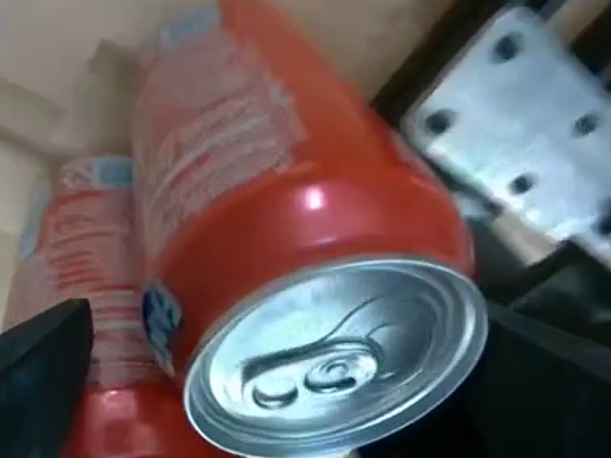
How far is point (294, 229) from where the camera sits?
0.265ft

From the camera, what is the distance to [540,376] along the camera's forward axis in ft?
0.278

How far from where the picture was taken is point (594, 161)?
0.728 feet

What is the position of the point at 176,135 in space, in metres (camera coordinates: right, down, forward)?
(-0.028, -0.020, 0.107)

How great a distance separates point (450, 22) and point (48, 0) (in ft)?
0.445

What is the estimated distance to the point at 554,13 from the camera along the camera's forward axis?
181 mm

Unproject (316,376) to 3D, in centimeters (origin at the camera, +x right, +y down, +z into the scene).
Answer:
(0.2, 2.8, 9.8)

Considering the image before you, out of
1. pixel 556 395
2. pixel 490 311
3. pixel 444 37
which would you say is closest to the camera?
pixel 556 395

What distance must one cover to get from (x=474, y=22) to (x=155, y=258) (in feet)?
0.470

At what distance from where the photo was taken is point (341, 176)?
85 mm

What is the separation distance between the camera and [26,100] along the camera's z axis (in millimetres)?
161

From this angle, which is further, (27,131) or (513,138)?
(513,138)

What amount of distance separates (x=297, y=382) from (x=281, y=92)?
57 millimetres

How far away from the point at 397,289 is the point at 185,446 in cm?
6.0

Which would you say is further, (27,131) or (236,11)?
(27,131)

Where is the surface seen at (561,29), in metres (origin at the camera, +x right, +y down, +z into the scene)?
(0.091, -0.072, 0.200)

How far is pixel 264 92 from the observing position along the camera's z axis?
0.347ft

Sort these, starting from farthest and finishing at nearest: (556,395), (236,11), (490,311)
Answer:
(236,11)
(490,311)
(556,395)

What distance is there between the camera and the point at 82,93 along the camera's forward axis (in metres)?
0.166

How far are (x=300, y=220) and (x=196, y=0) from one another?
0.110 m

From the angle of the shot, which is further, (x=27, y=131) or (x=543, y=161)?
(x=543, y=161)

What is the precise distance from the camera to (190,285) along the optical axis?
0.085m

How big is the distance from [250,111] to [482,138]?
4.55 inches
